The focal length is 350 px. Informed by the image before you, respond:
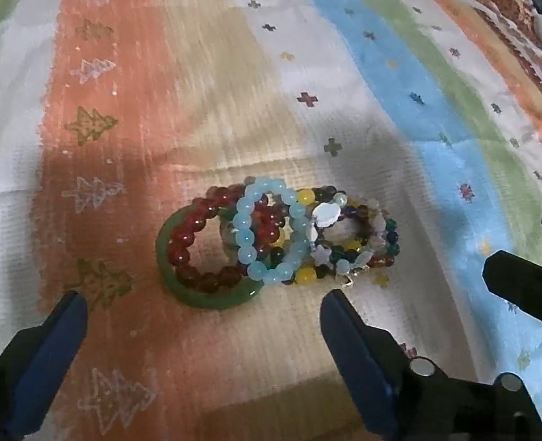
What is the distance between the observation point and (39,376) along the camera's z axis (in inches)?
2.61

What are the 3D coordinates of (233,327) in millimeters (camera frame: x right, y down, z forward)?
(-21, 64, 201)

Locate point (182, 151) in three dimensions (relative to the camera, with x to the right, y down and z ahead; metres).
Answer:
(-0.064, -0.051, 0.247)

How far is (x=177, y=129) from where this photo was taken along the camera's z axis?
25.4 centimetres

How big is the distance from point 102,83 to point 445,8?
652mm

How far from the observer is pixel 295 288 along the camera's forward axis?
224 millimetres

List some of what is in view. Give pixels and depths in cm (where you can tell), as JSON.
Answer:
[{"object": "pale blue beaded bracelet", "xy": [263, 228]}, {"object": "dark red beaded bracelet", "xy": [187, 237]}, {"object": "plain green bangle", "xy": [206, 299]}, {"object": "striped cloth", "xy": [113, 69], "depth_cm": 26.5}]

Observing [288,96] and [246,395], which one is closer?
[246,395]

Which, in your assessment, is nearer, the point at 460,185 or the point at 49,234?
the point at 49,234

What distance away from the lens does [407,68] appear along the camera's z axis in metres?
0.37

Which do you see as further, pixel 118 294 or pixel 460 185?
pixel 460 185

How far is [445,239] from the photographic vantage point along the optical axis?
0.889 ft

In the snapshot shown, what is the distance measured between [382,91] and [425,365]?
1.045 ft

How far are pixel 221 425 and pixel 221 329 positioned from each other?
0.190 feet

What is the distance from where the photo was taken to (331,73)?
12.95 inches

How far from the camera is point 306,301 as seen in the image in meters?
0.22

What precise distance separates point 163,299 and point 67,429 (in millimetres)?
98

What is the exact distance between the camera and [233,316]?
204 mm
